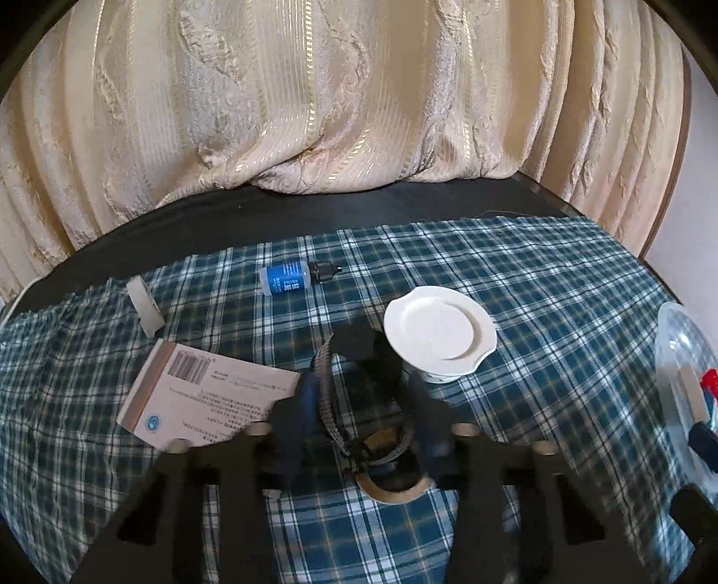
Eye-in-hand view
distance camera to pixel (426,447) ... 74 mm
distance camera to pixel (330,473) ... 114 mm
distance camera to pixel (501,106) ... 332 mm
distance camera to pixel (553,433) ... 120 mm
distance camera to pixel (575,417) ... 124 mm
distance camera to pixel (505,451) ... 67 mm
